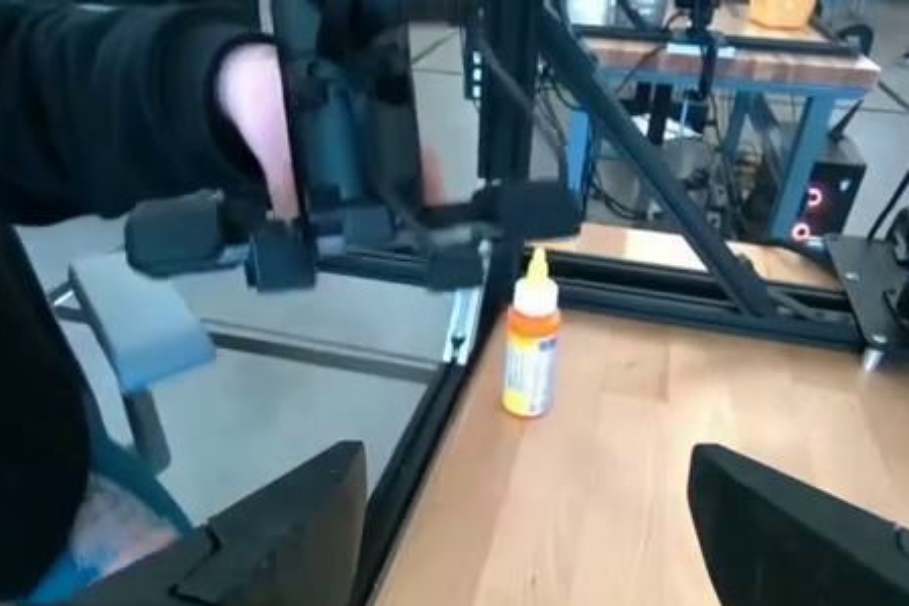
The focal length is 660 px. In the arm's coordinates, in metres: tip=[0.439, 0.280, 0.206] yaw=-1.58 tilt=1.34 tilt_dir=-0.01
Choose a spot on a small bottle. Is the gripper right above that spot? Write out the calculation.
Small bottle: at (531, 335)
Going straight down, the gripper lands: below the picture
Error right in the picture: about 0.026 m
Error up in the picture: about 0.279 m
Picture right, in the arm's axes = (cos(yaw), sin(yaw)) = (cos(-1.58), sin(-1.58)) = (-0.009, -1.000)
Picture up, in the arm's axes = (-sin(yaw), cos(yaw)) = (1.000, -0.009)
Move = error right * picture right + error up * picture up = 0.026 * (-0.009, -1.000) + 0.279 * (1.000, -0.009) = (0.279, -0.029) m
Target = tip + move = (0.439, 0.280) + (0.279, -0.029) = (0.718, 0.251) m
Length of the move = sqrt(0.279^2 + (-0.029)^2) = 0.281 m
Lined up (within 0.02 m)? 0.281 >= 0.02, so no
